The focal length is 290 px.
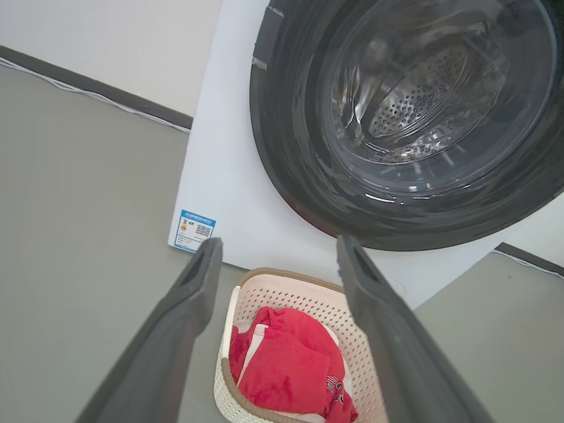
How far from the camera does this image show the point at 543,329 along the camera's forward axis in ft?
3.052

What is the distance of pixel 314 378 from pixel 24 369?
0.430 m

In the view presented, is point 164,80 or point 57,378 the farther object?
point 164,80

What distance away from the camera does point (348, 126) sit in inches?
17.70

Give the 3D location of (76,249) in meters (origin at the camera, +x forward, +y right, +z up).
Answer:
(0.555, -0.403, -0.075)

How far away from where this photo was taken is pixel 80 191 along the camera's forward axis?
654 mm

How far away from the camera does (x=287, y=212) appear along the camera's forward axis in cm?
53.8

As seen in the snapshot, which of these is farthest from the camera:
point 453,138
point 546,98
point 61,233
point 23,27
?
point 23,27

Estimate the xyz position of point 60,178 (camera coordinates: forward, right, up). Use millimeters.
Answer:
(659, -520, 78)

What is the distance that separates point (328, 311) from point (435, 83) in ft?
1.447

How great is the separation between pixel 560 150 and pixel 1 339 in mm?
863

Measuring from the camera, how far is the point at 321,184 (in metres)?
0.472

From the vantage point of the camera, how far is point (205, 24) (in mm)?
810

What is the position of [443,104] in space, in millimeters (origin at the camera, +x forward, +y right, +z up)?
(422, 243, 162)

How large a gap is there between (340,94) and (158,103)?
806 millimetres

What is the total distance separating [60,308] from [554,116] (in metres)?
0.803

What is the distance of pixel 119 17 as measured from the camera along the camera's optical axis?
0.843 metres

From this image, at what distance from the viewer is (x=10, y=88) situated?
2.660ft

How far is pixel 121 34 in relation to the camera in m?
0.874

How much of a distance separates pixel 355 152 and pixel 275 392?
0.400 m

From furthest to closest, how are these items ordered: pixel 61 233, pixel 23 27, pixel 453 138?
pixel 23 27
pixel 61 233
pixel 453 138

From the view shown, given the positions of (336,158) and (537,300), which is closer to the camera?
(336,158)
